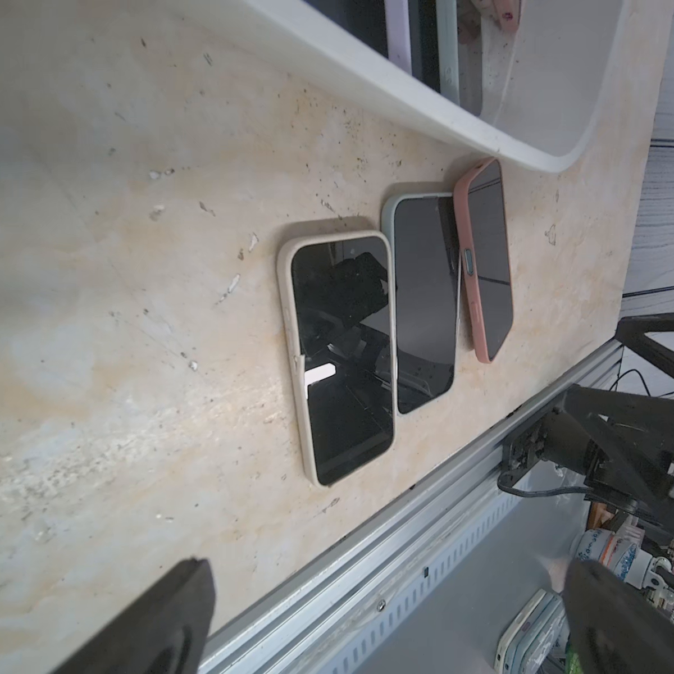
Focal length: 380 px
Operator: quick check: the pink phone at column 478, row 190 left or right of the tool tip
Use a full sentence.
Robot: With the gripper as reference, the pink phone at column 478, row 190 sits to the right.
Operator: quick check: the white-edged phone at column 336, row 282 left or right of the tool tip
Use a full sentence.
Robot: With the gripper as reference, the white-edged phone at column 336, row 282 sits to the left.
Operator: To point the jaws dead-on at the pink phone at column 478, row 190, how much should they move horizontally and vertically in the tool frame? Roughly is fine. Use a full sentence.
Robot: The gripper should go 8 centimeters to the right and 6 centimeters up.
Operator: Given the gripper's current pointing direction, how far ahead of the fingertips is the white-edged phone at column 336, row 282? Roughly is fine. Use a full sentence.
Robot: Measured along the approach axis, the fingertips are short of the white-edged phone at column 336, row 282 by 15 centimeters.
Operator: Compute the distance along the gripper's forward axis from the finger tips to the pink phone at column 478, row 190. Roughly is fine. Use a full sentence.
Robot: The fingertips would draw level with the pink phone at column 478, row 190 after a forward move of 25 centimeters.
